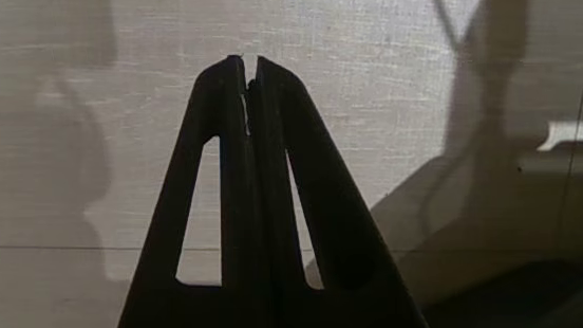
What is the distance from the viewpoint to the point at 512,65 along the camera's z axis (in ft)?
1.65

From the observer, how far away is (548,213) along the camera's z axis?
21.68 inches

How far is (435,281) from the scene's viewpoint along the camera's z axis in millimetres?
560

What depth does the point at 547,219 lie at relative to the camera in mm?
553

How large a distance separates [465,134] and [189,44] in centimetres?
20.9

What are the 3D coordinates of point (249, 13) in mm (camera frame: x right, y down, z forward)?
(-30, -103, 466)

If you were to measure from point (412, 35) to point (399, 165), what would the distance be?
0.10m

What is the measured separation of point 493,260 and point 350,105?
0.17 m

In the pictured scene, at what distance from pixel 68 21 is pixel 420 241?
1.011 ft

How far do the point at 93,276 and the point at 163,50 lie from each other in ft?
0.61

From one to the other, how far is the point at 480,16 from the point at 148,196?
10.48 inches

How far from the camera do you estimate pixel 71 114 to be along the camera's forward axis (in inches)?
18.74

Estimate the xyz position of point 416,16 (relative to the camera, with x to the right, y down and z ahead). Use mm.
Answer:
(83, -102, 482)

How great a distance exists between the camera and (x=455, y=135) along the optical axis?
519mm

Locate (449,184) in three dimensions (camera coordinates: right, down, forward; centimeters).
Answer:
(11.3, 1.4, 53.2)

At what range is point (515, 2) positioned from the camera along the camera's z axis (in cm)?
48.8

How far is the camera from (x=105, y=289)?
0.53 m

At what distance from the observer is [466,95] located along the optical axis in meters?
0.51
